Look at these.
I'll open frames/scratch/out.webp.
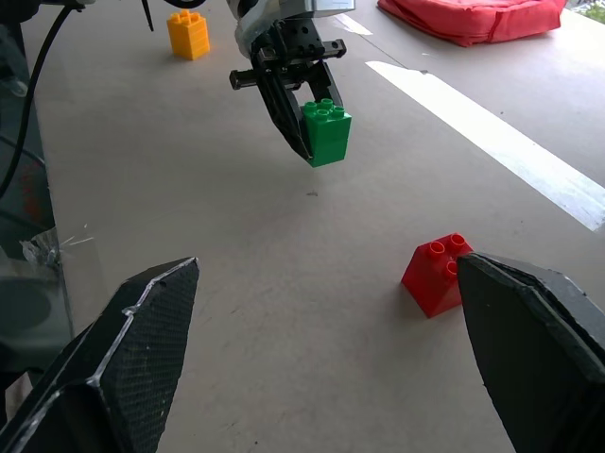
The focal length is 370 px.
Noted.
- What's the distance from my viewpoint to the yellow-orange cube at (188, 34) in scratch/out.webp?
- 39.9 centimeters
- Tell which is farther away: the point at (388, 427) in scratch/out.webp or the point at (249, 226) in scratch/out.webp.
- The point at (249, 226) in scratch/out.webp
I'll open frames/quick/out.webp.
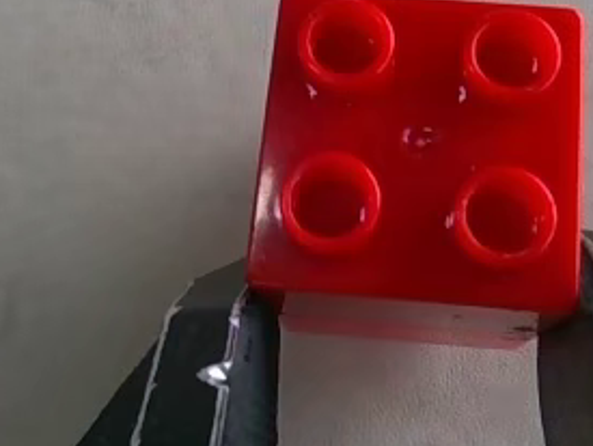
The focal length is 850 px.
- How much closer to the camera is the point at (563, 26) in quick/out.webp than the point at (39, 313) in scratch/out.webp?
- 26.6 centimeters
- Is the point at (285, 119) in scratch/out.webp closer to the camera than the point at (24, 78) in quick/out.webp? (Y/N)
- N
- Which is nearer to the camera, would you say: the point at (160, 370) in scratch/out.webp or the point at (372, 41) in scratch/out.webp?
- The point at (160, 370) in scratch/out.webp
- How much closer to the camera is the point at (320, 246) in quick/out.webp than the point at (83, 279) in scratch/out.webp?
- 15.0 centimeters
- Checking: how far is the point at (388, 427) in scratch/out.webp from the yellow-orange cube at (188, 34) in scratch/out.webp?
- 41.1 centimeters
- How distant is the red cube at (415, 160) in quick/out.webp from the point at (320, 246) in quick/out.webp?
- 1.3 centimeters
